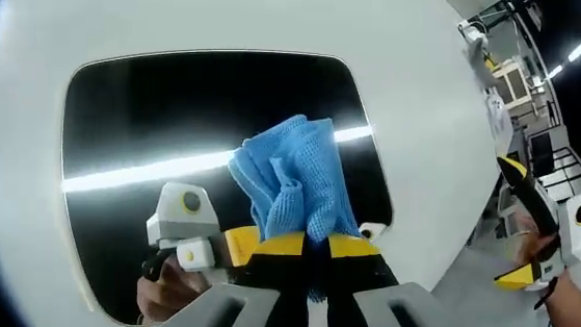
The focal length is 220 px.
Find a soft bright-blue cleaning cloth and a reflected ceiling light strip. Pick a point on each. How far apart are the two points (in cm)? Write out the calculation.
Soft bright-blue cleaning cloth: at (287, 168), depth ≈ 12.1 cm
Reflected ceiling light strip: at (174, 168), depth ≈ 10.5 cm
Difference in the image plane ≈ 6.3 cm
Depth difference = 12.1 - 10.5 = 1.6 cm
Total distance = sqrt(difference in the image plane^2 + depth difference^2) = sqrt(6.3^2 + 1.6^2) = 6.5 cm
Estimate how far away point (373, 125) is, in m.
0.201
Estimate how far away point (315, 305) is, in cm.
12.5
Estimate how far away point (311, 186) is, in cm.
11.8
